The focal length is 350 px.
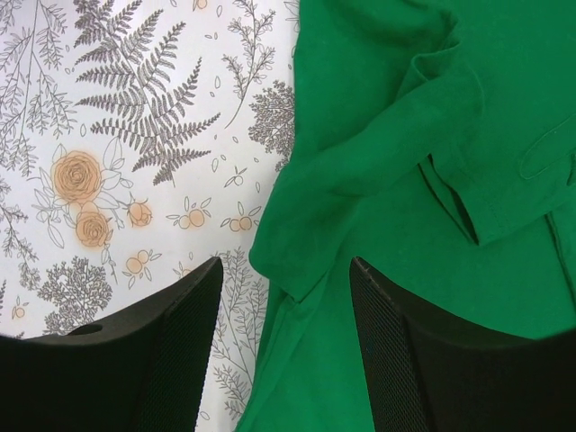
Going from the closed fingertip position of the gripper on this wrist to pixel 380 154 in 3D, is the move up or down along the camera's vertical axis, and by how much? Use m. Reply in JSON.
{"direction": "up", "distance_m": 0.055}

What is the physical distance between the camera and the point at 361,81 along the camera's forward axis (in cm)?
24.1

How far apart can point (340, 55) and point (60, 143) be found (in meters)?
0.218

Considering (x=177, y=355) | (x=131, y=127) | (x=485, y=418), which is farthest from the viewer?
(x=131, y=127)

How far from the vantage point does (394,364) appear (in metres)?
0.086

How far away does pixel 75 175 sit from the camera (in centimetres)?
26.7

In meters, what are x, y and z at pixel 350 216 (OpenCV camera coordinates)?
(0.042, -0.002, 0.239)

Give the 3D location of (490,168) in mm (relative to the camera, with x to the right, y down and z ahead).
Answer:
(133, -34, 231)

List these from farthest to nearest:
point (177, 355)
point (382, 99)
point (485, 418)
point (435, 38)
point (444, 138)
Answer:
1. point (382, 99)
2. point (435, 38)
3. point (444, 138)
4. point (177, 355)
5. point (485, 418)

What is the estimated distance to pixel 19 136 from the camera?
26.9cm

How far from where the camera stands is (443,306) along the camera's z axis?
0.246 m

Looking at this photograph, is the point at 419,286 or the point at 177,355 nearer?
the point at 177,355

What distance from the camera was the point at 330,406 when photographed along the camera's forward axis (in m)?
0.254

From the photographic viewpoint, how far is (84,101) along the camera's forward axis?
264 mm

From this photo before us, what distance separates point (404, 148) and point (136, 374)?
16.8cm

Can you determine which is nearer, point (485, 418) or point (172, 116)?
point (485, 418)

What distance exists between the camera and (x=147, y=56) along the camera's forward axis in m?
0.259

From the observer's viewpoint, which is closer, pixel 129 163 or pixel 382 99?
pixel 382 99

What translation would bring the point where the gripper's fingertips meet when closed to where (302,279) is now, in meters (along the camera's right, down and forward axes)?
(0.011, 0.019, 0.075)

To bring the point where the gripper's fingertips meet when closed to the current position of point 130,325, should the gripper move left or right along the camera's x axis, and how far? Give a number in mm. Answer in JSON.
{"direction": "left", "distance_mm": 34}

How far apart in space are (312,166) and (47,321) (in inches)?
9.41

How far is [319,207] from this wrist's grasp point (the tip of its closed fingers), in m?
0.084

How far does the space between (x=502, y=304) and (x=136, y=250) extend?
10.47 inches

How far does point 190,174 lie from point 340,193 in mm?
113

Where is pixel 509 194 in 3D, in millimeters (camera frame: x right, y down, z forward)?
(143, -16, 225)

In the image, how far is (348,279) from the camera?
25.0 centimetres

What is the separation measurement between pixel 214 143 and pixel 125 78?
0.084 metres
